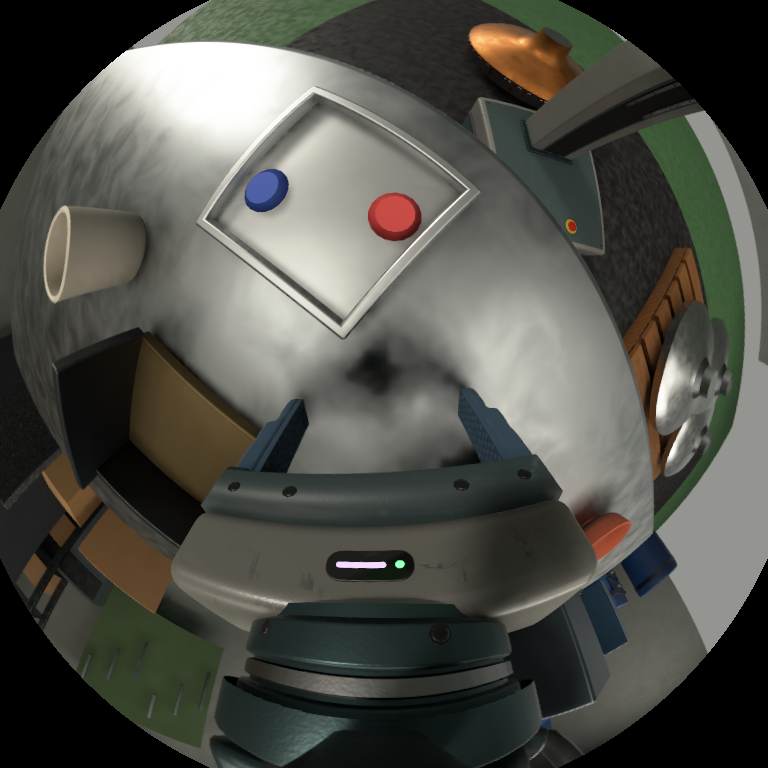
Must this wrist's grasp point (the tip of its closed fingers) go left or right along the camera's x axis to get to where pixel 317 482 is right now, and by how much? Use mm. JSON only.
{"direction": "left", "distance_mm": 19}

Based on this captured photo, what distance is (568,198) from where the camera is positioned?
49.2 cm

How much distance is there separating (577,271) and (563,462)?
0.166 m

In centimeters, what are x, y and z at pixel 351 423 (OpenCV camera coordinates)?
(-2.2, 2.6, 16.8)

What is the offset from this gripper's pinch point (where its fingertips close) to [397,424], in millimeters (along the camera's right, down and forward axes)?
(11, 12, 5)

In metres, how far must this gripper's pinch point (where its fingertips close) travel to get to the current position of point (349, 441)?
0.035

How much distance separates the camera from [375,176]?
10.3cm

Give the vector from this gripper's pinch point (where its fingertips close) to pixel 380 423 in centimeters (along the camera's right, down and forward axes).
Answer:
(-0.1, 1.1, 0.5)

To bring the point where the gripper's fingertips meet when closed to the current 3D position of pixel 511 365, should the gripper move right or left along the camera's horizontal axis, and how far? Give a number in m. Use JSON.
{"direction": "right", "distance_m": 0.085}

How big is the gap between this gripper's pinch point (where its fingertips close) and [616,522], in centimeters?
33.6

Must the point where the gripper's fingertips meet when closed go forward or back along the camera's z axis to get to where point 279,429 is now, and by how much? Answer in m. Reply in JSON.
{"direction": "back", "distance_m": 0.037}

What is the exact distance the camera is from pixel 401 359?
0.151 metres

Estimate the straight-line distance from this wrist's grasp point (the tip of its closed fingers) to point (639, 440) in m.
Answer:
0.308

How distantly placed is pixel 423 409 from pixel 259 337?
115 mm

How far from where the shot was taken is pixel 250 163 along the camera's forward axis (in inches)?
3.57

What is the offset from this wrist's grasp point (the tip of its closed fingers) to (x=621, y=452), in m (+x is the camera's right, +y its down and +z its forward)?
(0.269, 0.062, 0.027)

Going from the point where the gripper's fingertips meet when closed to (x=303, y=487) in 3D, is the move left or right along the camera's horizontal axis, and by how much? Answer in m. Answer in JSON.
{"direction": "left", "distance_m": 0.023}

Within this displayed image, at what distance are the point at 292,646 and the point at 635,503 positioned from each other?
0.516m

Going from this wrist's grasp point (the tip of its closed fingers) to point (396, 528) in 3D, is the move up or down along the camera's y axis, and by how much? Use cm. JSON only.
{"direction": "down", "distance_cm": 2.0}

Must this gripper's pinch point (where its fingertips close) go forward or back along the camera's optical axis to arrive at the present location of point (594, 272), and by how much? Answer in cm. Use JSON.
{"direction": "forward", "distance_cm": 64.0}
